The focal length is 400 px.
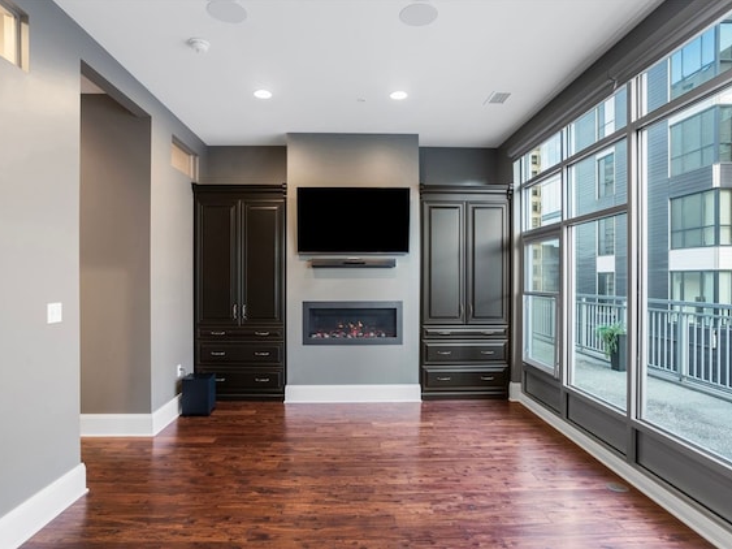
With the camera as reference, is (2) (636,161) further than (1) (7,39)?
Yes

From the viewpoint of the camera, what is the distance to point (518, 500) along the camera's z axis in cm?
257

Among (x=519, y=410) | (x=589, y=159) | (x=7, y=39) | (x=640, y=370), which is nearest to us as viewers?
(x=7, y=39)

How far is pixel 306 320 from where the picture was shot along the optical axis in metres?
4.61

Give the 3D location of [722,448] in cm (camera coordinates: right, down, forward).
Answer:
(193, 94, 224)

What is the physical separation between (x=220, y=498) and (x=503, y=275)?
3.71m

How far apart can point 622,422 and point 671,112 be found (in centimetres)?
208

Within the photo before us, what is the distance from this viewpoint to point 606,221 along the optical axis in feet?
10.6

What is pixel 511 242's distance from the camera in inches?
189

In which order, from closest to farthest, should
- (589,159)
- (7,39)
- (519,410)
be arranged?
(7,39) < (589,159) < (519,410)

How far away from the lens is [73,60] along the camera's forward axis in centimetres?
256

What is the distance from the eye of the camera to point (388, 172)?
4.65 metres

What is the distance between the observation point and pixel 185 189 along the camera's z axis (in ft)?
14.3

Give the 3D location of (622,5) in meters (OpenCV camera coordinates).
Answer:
(1.54, -1.61, 2.47)

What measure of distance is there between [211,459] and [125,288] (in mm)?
1682

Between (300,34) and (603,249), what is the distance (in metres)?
2.78

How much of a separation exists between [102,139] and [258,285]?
203cm

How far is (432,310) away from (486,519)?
258cm

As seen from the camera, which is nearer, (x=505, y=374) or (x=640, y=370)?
(x=640, y=370)

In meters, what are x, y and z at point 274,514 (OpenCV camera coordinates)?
(-0.54, 1.41, 2.37)

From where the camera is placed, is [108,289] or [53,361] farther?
[108,289]

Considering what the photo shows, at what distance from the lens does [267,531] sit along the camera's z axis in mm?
2210

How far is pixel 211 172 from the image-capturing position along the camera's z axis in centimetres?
502
